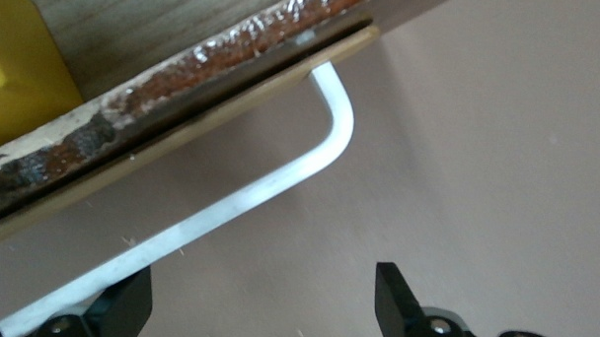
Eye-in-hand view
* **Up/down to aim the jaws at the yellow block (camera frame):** up
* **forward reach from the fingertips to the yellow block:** 0.5 in
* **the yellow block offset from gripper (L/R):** left: 4.3 in
